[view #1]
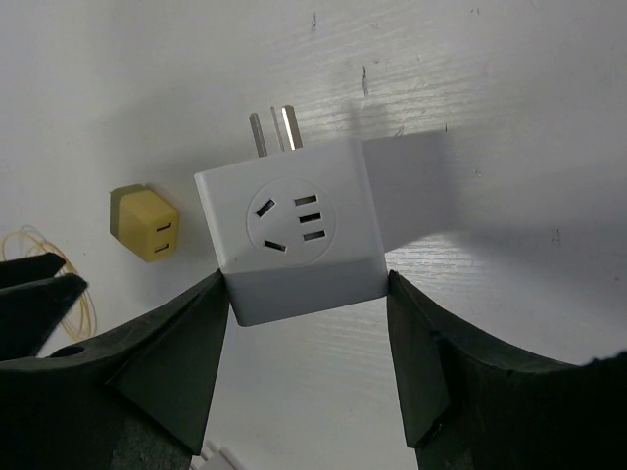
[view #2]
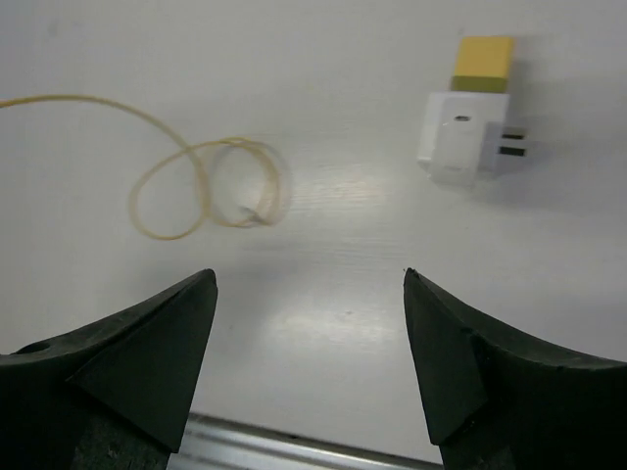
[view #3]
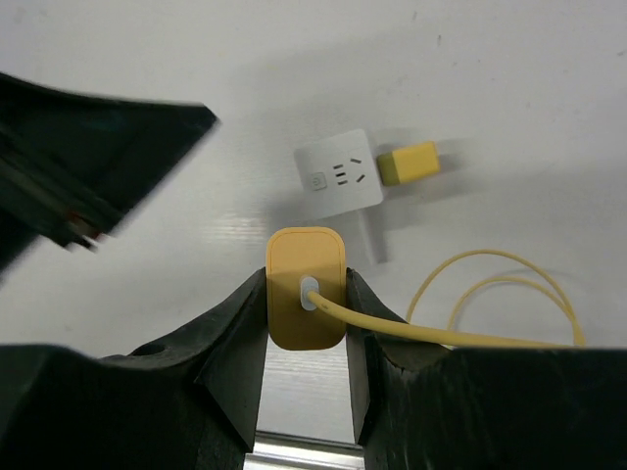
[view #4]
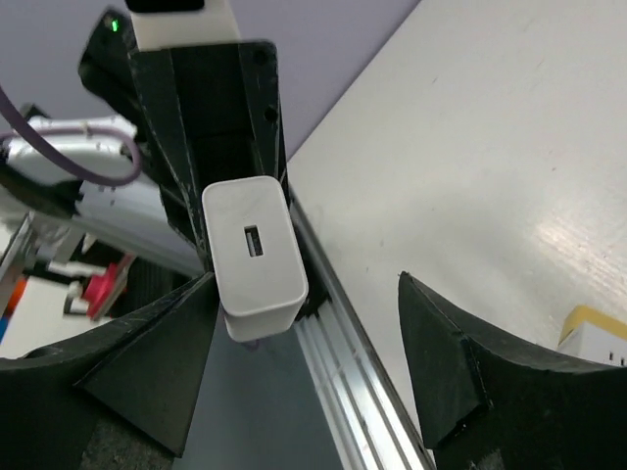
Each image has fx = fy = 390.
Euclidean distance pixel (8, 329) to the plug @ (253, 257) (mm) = 2948
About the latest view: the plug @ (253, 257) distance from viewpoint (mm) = 138
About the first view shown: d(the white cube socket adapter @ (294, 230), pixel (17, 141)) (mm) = 413
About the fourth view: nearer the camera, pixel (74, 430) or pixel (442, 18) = pixel (74, 430)
